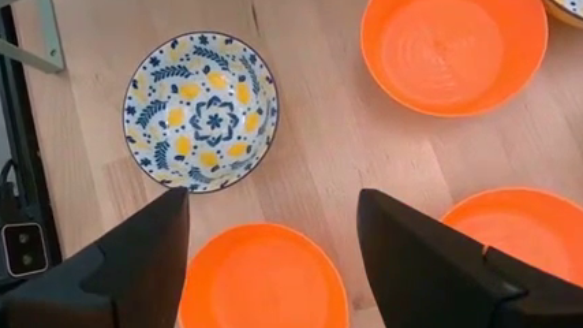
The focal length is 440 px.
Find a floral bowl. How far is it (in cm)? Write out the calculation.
Pixel: (202, 111)
Edges: (124, 96), (276, 126)
Size in the image = sqrt((276 - 124)**2 + (126 - 96)**2) = 155 px
Actual size ~ 12.3 cm
Depth = focal length * actual size / size in the image = 440 * 12.3 / 155 = 34.9 cm
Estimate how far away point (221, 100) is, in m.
0.380
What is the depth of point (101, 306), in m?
0.055
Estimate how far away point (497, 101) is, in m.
0.305
